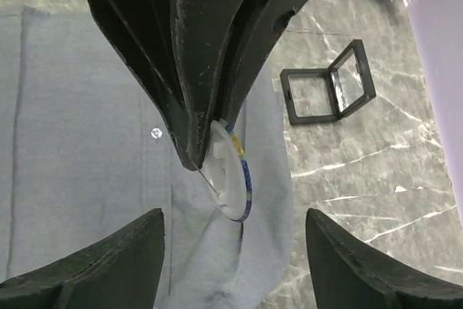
What lateral offset do the fingertips have to make up to be aligned with the brooch at (x=238, y=184)?
0.002 m right
